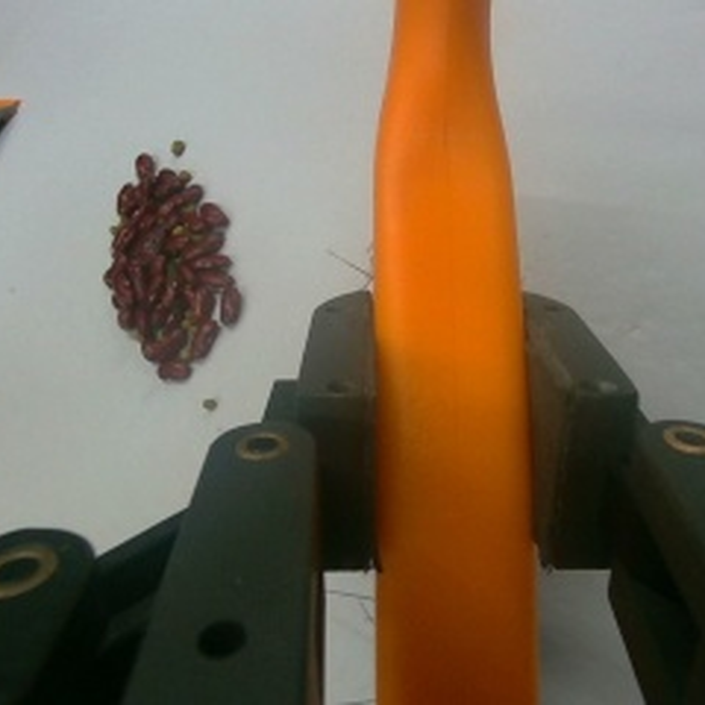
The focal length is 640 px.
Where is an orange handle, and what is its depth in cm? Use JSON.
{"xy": [456, 580], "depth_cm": 8.2}
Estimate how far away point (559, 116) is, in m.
0.203
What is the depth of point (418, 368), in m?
0.083
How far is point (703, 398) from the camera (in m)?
0.151
